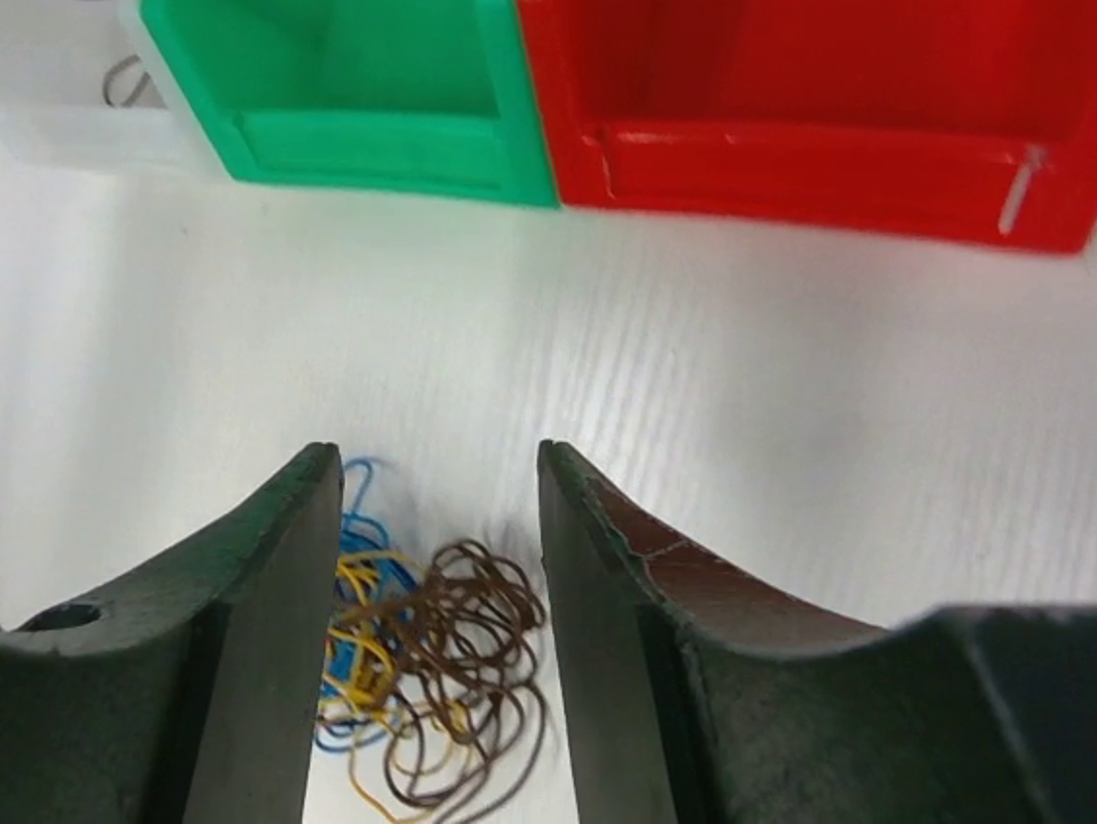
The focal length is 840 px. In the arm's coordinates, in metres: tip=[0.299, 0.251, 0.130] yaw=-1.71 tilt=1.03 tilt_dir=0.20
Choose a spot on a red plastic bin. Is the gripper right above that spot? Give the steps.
Red plastic bin: at (832, 59)
Where the gripper would land: (629, 437)
Error right in the image ≈ 0.058 m
Error up in the image ≈ 0.103 m
Image right, in the arm's axes = (cos(yaw), sin(yaw)) = (cos(-1.71), sin(-1.71)) = (-0.139, -0.990)
Image up, in the arm's axes = (-sin(yaw), cos(yaw)) = (0.990, -0.139)
Move = error right × image right + error up × image up = 0.058 × (-0.139, -0.990) + 0.103 × (0.990, -0.139) = (0.094, -0.072) m
Goal = tip + move = (0.299, 0.251) + (0.094, -0.072) = (0.393, 0.179) m
Distance to move = √(0.094² + (-0.072)²) = 0.118 m
Lined up (within 0.02 m)? 0.118 ≥ 0.02, so no
